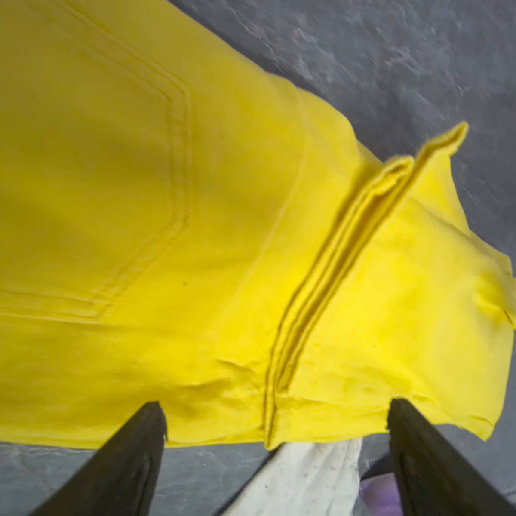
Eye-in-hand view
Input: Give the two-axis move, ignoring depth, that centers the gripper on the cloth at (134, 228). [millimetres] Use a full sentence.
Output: Aligning the claw with the cloth at (134, 228) in the tool frame takes 62 mm left and 37 mm up.
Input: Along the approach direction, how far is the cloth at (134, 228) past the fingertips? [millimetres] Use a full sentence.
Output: Measured along the approach axis, the fingertips are short of the cloth at (134, 228) by 63 mm.
